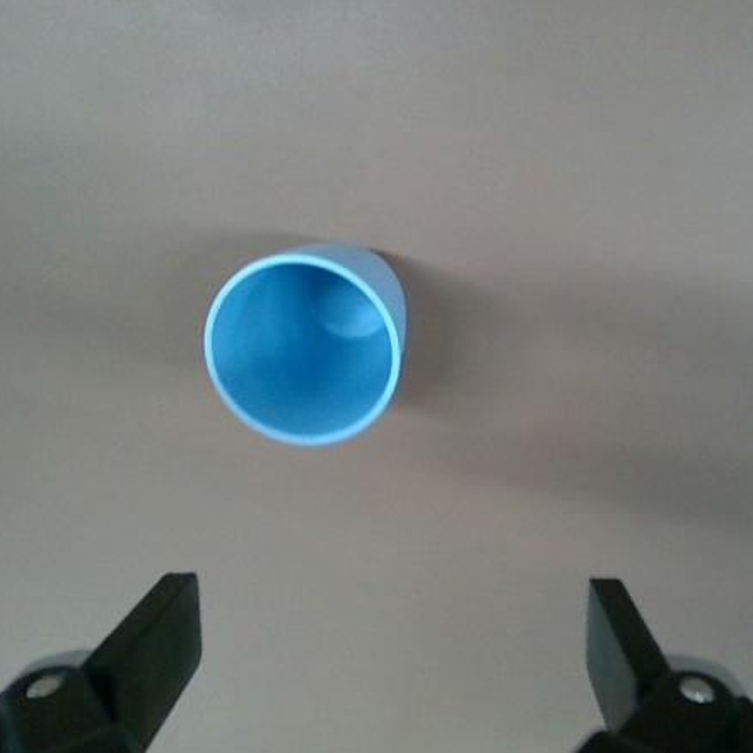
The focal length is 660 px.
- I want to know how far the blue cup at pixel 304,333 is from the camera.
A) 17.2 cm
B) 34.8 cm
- B)
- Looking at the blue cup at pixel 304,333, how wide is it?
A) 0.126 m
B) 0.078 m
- B)
